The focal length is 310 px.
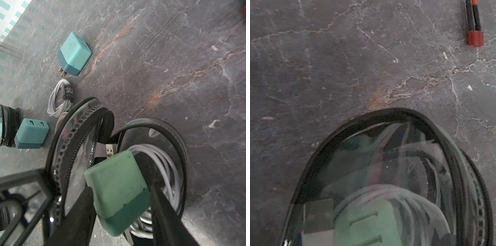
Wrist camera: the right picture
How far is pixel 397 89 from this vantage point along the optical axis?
0.20 meters

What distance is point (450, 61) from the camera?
218 mm

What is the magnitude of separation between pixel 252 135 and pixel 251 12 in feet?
0.18

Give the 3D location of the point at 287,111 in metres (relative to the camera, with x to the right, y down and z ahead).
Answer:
(-0.039, -0.006, 0.170)

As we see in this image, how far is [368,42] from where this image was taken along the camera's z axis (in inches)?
7.55

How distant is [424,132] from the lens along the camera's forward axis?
0.12 metres

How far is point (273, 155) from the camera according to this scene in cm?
16.6

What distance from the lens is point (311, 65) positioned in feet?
0.58

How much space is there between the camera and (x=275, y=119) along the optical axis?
16.7 cm

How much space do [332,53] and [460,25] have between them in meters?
0.10

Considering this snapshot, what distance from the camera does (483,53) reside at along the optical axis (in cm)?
23.4

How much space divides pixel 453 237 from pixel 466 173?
0.74 inches

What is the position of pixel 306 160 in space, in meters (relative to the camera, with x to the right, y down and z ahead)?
(-0.030, 0.017, 0.172)

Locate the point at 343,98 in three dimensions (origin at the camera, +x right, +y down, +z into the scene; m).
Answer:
(-0.014, -0.013, 0.182)

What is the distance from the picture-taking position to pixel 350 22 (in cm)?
18.8
